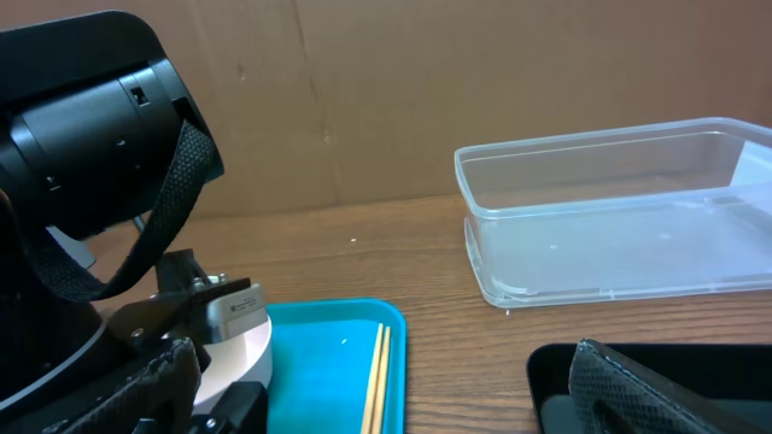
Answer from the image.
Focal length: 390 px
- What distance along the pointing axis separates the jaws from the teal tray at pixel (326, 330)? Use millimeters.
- I'd say 224 mm.
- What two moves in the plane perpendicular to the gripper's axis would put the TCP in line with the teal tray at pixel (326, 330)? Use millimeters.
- You'd move 56 mm left and 186 mm down.
